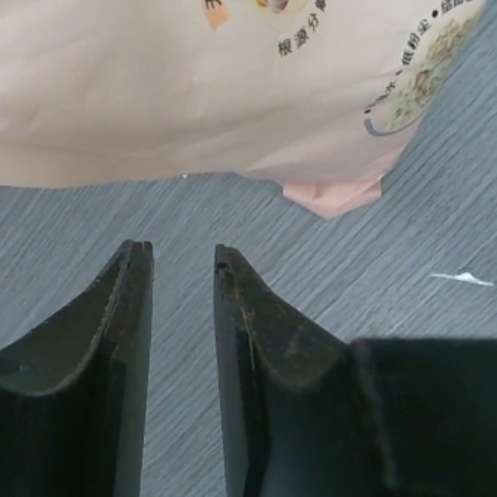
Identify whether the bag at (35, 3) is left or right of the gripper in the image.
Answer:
Left.
